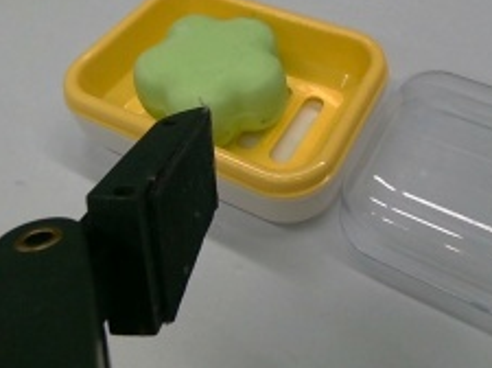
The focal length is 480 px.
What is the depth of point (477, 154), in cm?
21.9
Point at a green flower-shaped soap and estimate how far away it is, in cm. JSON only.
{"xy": [213, 66], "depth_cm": 19.5}
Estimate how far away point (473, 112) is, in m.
0.235
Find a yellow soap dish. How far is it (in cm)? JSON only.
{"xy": [335, 84], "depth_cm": 23.5}
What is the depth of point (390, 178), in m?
0.212
